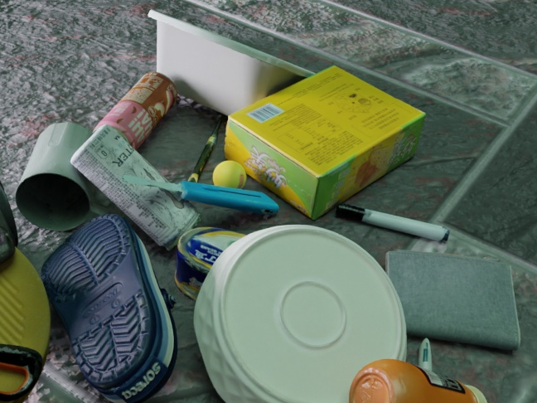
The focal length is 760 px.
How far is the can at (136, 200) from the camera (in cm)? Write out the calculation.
Edges: (87, 139), (183, 233)
Actual size across the line of sight: about 14.6 cm
Size in the image = sqrt((183 - 87)^2 + (233 - 139)^2) = 134 px
Distance = focal length * actual size / size in the image = 760 * 14.6 / 134 = 82.8 cm
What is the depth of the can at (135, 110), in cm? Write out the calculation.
Edges: (152, 71), (96, 130)
Actual size across the line of sight: about 10.6 cm
Size in the image = sqrt((152 - 96)^2 + (130 - 71)^2) = 81 px
Distance = focal length * actual size / size in the image = 760 * 10.6 / 81 = 99.5 cm
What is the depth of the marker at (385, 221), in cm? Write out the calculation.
Edges: (336, 208), (448, 236)
Actual size across the line of sight: about 13.6 cm
Size in the image = sqrt((448 - 336)^2 + (236 - 208)^2) = 115 px
Distance = focal length * actual size / size in the image = 760 * 13.6 / 115 = 89.9 cm
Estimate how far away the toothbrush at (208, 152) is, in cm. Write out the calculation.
Edges: (225, 116), (192, 181)
Actual size across the line of sight: about 9.6 cm
Size in the image = sqrt((225 - 192)^2 + (181 - 116)^2) = 73 px
Distance = focal length * actual size / size in the image = 760 * 9.6 / 73 = 99.9 cm
